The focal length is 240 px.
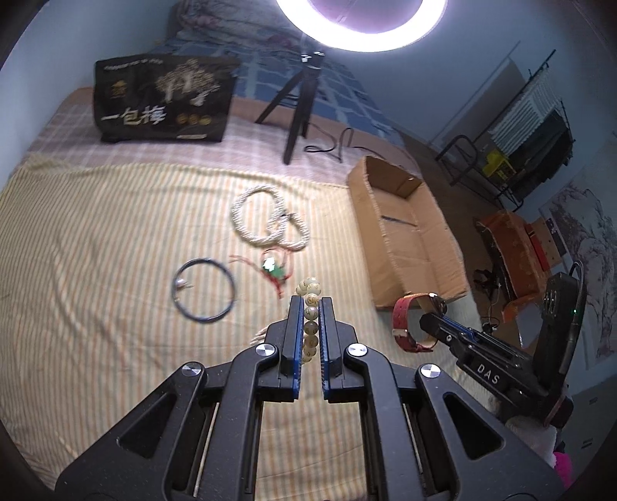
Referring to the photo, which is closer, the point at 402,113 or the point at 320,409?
the point at 320,409

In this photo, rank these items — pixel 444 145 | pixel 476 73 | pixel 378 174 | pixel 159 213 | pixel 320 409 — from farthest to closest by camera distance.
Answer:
pixel 444 145 > pixel 476 73 > pixel 378 174 > pixel 159 213 > pixel 320 409

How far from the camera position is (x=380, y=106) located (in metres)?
1.607

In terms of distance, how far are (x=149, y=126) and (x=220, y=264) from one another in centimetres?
25.6

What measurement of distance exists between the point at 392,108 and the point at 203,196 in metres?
1.871

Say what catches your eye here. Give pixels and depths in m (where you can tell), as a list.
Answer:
- cream bead bracelet [310,320]
- white rope necklace [266,223]
- cardboard box [408,231]: 0.427 m
- dark bangle [204,289]
- black printed bag [162,100]: 0.256 m
- ring-light tripod [303,103]

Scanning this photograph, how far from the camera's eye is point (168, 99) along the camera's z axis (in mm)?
258

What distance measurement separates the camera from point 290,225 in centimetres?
32.6

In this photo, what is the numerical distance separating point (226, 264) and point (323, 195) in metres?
0.202

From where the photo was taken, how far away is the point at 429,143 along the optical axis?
1.923m

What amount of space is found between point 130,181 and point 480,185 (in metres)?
2.970

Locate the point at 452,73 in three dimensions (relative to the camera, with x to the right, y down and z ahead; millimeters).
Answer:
(1152, -1352, 1272)

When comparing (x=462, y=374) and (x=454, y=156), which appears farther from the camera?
(x=454, y=156)

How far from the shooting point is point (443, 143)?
191.0 cm

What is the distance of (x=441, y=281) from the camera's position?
0.373 m

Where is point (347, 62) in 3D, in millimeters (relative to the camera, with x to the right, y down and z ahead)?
(265, -1237, 1269)

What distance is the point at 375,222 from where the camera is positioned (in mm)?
316

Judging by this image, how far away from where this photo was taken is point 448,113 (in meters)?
1.623
